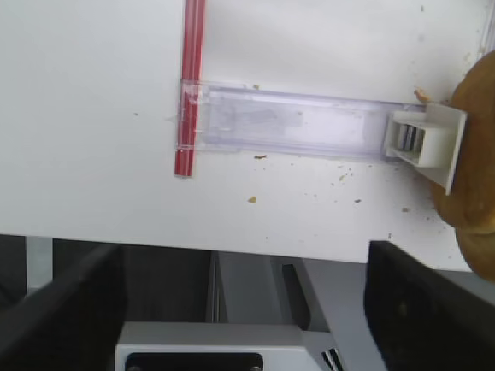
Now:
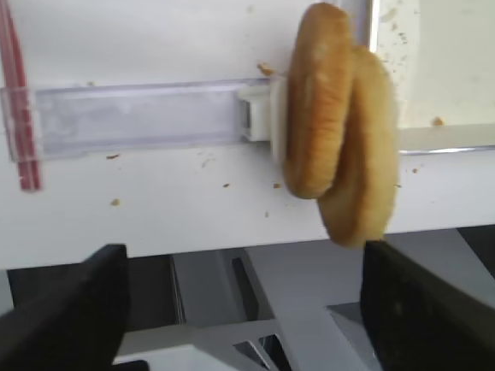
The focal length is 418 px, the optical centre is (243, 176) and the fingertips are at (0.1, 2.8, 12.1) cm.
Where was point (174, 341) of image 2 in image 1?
[286, 341]
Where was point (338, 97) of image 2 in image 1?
out of view
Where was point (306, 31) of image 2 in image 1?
out of view
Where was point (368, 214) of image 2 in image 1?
out of view
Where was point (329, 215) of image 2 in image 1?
[481, 251]
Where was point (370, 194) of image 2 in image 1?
out of view
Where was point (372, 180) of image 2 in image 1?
out of view
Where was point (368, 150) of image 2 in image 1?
out of view
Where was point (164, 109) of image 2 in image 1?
[318, 120]
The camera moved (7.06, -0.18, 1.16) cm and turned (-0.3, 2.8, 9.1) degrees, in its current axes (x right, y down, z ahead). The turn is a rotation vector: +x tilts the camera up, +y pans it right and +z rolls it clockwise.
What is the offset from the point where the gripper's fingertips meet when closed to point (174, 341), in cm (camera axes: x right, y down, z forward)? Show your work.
Match in image 1: (286, 341)
Lens distortion: small
Without the rotation = (286, 341) rotated by (0.3, -2.8, -9.1) degrees = (291, 330)
Shift in x = 291 - 174 = 117 px
Pixels from centre = 291 - 243 = 48 px
Depth = (focal length · move right - pixels from centre · move ahead) / shift = (418 · 7.06 - 48 · 1.16) / 117 = (2951.08 - 55.68) / 117 = 2895.4 / 117 = 24.7 cm
Right of the camera = (x - centre x) · depth / focal length = (174 - 243) · 24.7 / 418 = -4.1 cm
Down from the camera = (y - centre y) · depth / focal length = (341 - 176) · 24.7 / 418 = 9.8 cm
Offset = (right, down, depth) - fingertips = (-4.1, 9.8, 24.7) - (0.1, 2.8, 12.1) = (-4.2, 7.0, 12.6) cm
Would closing now pinch that exact spot? no
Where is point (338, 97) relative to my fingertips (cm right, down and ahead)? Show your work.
Match in image 1: out of view, so can't triangulate
Estimated depth ≈ 15.3 cm
Right of the camera = (x - centre x) · depth / focal length = (338 - 243) · 15.3 / 418 = 3.5 cm
Down from the camera = (y - centre y) · depth / focal length = (97 - 176) · 15.3 / 418 = -2.9 cm
Offset = (right, down, depth) - fingertips = (3.5, -2.9, 15.3) - (0.1, 2.8, 12.1) = (3.4, -5.7, 3.2) cm
Would closing now pinch that exact spot? no
